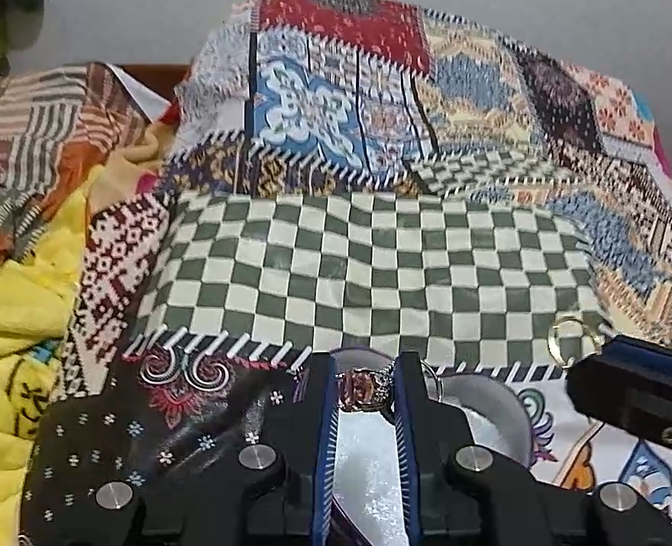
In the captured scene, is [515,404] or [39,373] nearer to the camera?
[515,404]

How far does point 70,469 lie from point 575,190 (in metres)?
0.417

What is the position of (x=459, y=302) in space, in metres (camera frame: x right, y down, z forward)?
(0.066, 0.016, 0.244)

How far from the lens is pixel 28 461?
8.14 inches

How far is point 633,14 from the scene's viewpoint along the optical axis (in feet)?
3.897

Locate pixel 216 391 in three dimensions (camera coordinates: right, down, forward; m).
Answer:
(-0.052, 0.052, 0.197)

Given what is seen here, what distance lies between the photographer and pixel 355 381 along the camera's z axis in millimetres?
130

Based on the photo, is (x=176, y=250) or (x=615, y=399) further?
(x=176, y=250)

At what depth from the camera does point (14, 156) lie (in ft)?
2.023

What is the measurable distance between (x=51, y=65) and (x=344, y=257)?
1545 mm

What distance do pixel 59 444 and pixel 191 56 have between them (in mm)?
1378

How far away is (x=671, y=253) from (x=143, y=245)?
57.4cm

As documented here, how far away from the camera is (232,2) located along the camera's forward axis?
1.194 metres

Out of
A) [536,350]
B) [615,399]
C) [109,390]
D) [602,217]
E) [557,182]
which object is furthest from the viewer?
[557,182]

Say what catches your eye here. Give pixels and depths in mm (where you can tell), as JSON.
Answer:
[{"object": "gold hoop", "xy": [566, 337]}, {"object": "amber stone", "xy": [363, 390], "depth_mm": 129}]

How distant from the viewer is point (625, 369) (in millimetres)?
111

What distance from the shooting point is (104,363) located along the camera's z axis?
220 millimetres

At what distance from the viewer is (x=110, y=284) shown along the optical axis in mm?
272
